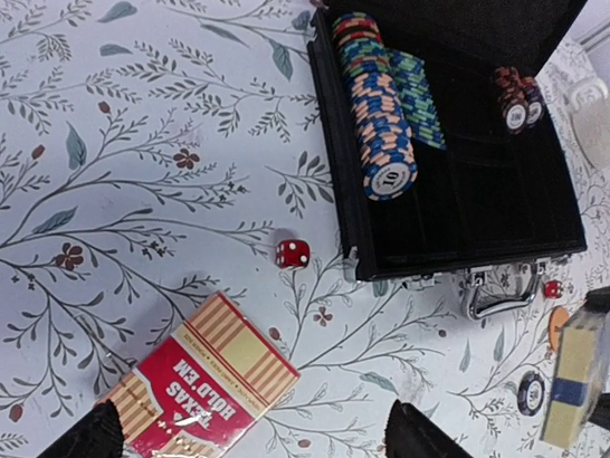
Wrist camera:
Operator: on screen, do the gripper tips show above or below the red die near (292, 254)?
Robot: below
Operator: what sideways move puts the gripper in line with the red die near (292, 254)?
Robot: 2.1 centimetres to the right
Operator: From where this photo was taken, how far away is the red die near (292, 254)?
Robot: approx. 21.7 centimetres
